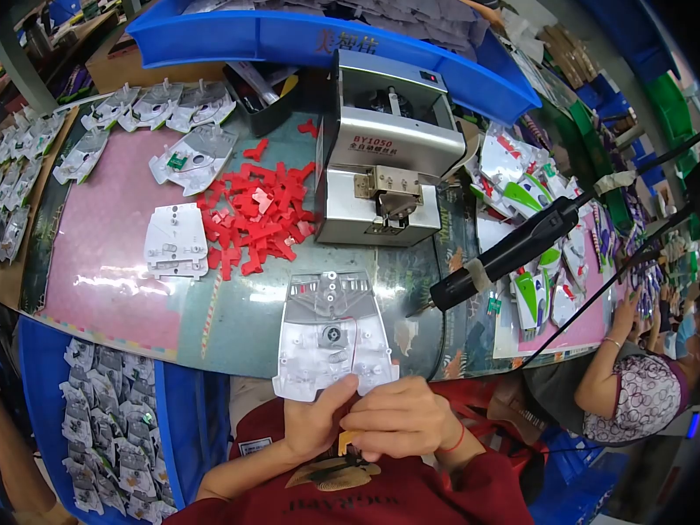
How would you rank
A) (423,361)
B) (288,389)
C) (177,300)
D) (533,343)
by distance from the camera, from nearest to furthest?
(288,389)
(177,300)
(423,361)
(533,343)

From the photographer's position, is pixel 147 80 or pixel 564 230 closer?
pixel 564 230

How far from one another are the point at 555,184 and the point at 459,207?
224 mm

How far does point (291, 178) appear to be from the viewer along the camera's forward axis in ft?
1.031

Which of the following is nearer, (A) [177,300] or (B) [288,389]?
(B) [288,389]

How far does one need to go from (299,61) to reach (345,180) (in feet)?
0.537

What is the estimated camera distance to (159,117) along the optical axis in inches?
11.05

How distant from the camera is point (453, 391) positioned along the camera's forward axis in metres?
0.922

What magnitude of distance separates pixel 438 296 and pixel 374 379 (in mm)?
125

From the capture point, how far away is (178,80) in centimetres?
30.5

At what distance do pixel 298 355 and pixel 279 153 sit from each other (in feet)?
0.833

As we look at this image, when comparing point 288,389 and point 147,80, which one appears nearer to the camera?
point 288,389

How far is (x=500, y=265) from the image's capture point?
25.4cm

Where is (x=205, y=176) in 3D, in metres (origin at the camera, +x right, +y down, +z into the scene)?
(-0.178, -0.109, 0.289)

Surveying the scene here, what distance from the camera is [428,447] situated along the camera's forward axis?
0.505ft

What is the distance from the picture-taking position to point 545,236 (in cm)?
22.3

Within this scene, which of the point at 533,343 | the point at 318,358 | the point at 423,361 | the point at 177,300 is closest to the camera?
the point at 318,358

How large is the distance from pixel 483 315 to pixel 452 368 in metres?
0.091

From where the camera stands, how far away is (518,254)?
24.2 centimetres

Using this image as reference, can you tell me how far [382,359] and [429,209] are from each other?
0.519 ft

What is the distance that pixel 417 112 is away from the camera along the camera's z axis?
0.274m

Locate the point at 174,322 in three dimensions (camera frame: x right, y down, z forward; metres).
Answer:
(-0.200, 0.067, 0.255)

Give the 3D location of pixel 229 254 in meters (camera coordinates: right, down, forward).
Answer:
(-0.134, -0.010, 0.280)
